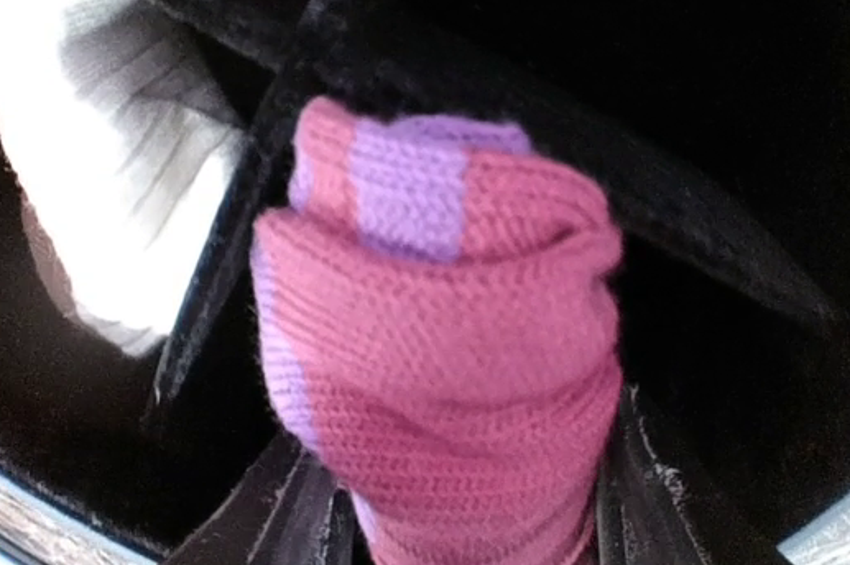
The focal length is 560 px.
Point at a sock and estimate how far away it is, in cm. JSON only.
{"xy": [434, 261], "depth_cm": 5.4}
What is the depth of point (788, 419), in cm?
7.2
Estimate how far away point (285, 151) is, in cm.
6.1
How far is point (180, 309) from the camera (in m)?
0.074
